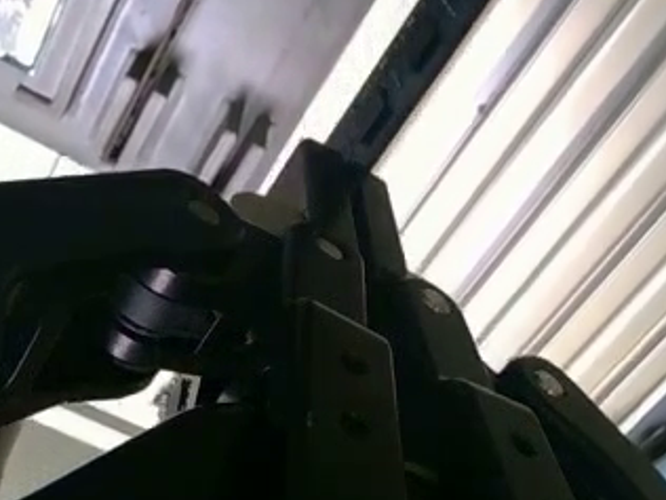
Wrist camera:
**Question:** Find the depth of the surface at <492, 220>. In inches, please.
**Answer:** 13 inches.

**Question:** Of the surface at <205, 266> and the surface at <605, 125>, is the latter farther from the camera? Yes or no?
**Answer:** Yes.

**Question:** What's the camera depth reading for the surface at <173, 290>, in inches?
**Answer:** 4 inches.

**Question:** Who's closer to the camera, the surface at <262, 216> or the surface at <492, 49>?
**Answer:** The surface at <262, 216>.

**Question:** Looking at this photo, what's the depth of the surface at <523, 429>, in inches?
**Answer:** 4 inches.

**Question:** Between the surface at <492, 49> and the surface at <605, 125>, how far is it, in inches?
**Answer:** 2 inches.

